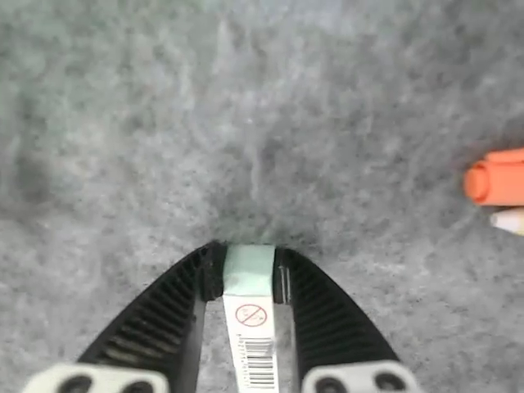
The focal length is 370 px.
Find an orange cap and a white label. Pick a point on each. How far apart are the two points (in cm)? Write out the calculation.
Orange cap: pixel (494, 179), depth ~ 9.3 cm
White label: pixel (251, 336), depth ~ 12.3 cm
Difference across the image ~ 8.0 cm
Depth difference = 12.3 - 9.3 = 3.0 cm
Distance = sqrt(difference across the image**2 + depth difference**2) = sqrt(8.0**2 + 3.0**2) = 8.5 cm
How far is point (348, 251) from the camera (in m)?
0.118
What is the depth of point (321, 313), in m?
0.096
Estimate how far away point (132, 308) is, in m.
0.094
